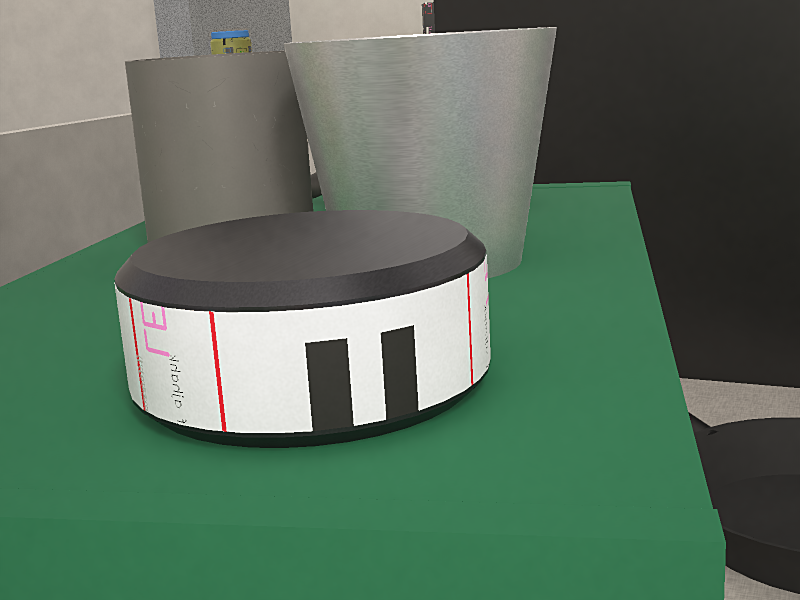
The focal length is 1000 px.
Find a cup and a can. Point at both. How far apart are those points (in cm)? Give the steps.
Cup: pixel (430, 126), depth ≈ 30.2 cm
Can: pixel (305, 326), depth ≈ 19.2 cm
Offset across the image ≈ 6.4 cm
Depth offset = 30.2 - 19.2 = 11.0 cm
Distance = √(offset across the image² + depth offset²) = √(6.4² + 11.0²) = 12.7 cm
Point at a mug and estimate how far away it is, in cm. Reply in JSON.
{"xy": [218, 140], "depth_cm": 35.9}
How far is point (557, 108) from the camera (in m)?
1.08
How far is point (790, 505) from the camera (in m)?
0.80
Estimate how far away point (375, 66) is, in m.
0.30
